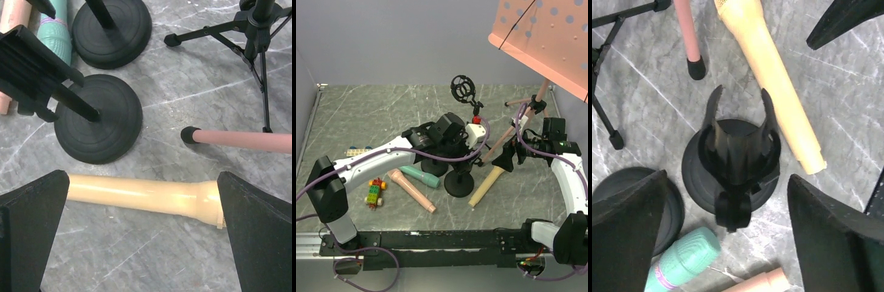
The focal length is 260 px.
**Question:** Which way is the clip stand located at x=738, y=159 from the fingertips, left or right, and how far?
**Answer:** Right: 0.7 cm

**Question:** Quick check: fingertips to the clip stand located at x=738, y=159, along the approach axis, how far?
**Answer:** 0.9 cm

